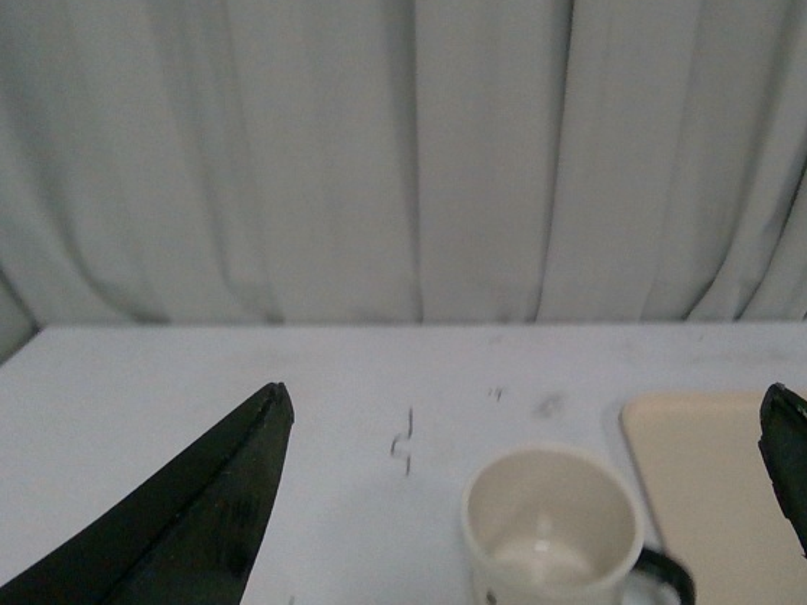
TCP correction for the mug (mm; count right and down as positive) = (+53, +270)
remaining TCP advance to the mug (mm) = 166
